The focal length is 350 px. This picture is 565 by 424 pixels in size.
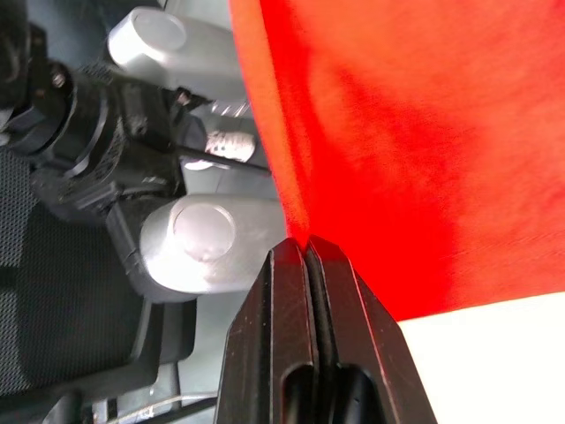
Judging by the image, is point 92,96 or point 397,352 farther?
point 92,96

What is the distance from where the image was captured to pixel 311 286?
0.073 meters

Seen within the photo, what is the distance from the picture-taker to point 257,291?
0.230 feet

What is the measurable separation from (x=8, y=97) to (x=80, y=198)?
84 millimetres

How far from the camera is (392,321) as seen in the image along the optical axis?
0.217ft

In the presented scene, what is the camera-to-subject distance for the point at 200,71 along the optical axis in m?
0.370

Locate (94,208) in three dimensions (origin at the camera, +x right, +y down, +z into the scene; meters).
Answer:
(-0.134, 0.000, 0.242)

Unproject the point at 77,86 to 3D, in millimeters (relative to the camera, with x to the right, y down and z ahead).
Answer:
(-123, -73, 204)

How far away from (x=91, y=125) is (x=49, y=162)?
0.034 m

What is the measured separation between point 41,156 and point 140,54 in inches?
6.63

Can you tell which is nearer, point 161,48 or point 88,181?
point 88,181

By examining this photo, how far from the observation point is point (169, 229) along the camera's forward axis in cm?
24.5

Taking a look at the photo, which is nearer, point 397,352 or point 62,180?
point 397,352

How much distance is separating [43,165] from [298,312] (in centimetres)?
22.2

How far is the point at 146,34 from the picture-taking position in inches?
12.97

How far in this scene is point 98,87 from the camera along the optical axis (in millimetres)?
221

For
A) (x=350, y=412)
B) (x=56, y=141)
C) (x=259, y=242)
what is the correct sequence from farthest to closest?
1. (x=259, y=242)
2. (x=56, y=141)
3. (x=350, y=412)

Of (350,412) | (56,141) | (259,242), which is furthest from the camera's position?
(259,242)

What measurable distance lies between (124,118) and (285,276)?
0.209 m

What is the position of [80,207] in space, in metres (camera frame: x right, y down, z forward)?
(-0.141, -0.001, 0.238)

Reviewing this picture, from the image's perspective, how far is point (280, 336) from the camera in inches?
2.37

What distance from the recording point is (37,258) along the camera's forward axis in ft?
1.541

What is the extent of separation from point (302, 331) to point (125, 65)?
1.163ft
